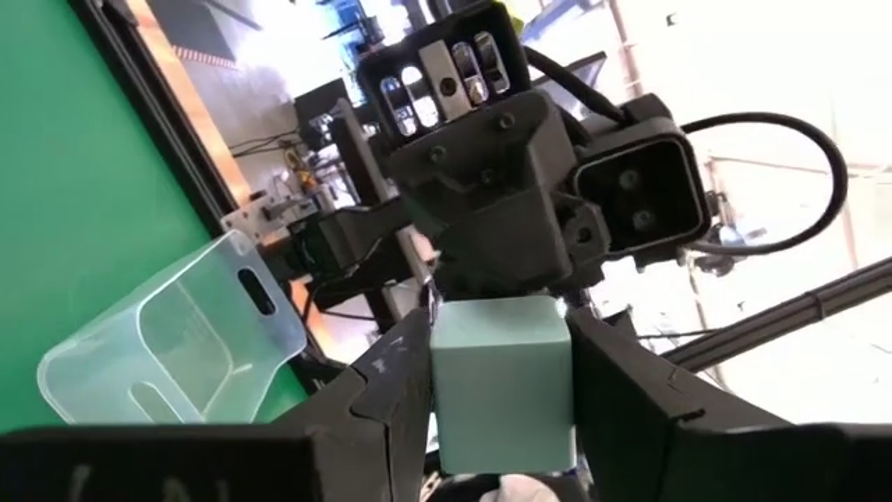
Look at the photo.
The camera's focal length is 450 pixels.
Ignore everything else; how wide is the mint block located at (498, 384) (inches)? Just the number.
1.1

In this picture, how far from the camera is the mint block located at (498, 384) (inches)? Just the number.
3.6

